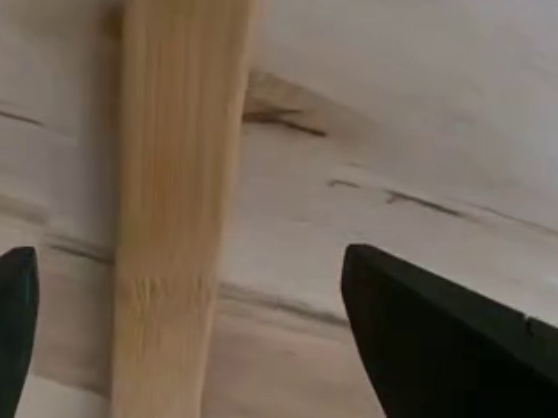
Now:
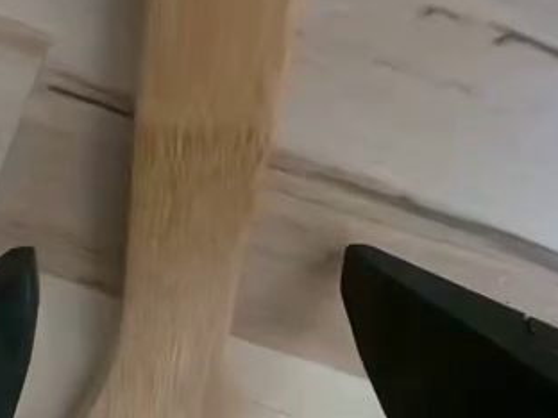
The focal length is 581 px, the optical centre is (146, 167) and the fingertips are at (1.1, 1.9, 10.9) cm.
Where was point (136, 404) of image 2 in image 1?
out of view
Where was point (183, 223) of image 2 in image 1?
[155, 345]
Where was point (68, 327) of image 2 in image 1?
out of view
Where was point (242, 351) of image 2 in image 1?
out of view
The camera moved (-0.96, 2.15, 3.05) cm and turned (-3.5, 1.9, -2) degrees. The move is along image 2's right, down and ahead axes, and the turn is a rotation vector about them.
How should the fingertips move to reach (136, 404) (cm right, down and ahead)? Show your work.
Same point in image 1: out of view, so can't triangulate
Depth by eye ~ 12.1 cm
Right of the camera = (x - centre x) * depth / focal length = (136 - 146) * 12.1 / 581 = -0.2 cm
Down from the camera = (y - centre y) * depth / focal length = (404 - 167) * 12.1 / 581 = 4.9 cm
From the fingertips = (right, down, depth) - fingertips = (-0.2, 4.9, 12.1) - (1.1, 1.9, 10.9) = (-1.3, 3.0, 1.2) cm
Between the fingers? no
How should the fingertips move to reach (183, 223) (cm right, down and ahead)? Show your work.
Same point in image 1: (155, 345)
Lens distortion: small
Without the rotation = (155, 345) rotated by (3.5, -1.9, 2) degrees = (130, 307)
Parallax in y = 307 - 223 = 84 px
Pixels from centre = 307 - 167 = 140 px
Depth = (focal length * move down - pixels from centre * move ahead) / parallax = (581 * 2.15 - 140 * 3.05) / 84 = (1249.15 - 427) / 84 = 822.15 / 84 = 9.8 cm
Right of the camera = (x - centre x) * depth / focal length = (183 - 146) * 9.8 / 581 = 0.6 cm
Down from the camera = (y - centre y) * depth / focal length = (223 - 167) * 9.8 / 581 = 0.9 cm
From the fingertips = (right, down, depth) - fingertips = (0.6, 0.9, 9.8) - (1.1, 1.9, 10.9) = (-0.5, -1.0, -1.1) cm
Between the fingers? maybe
